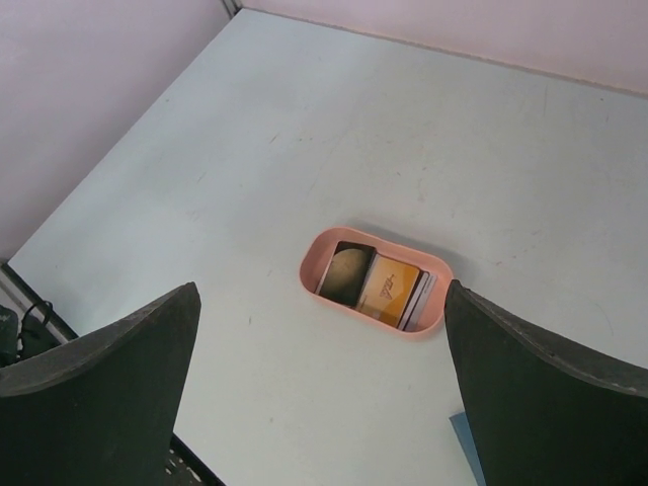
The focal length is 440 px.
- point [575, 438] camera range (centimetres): 7
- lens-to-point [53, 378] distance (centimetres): 7
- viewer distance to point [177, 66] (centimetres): 97
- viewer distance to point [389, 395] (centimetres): 50
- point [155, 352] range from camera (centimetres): 11
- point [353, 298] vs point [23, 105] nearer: point [353, 298]
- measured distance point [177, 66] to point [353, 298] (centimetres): 72
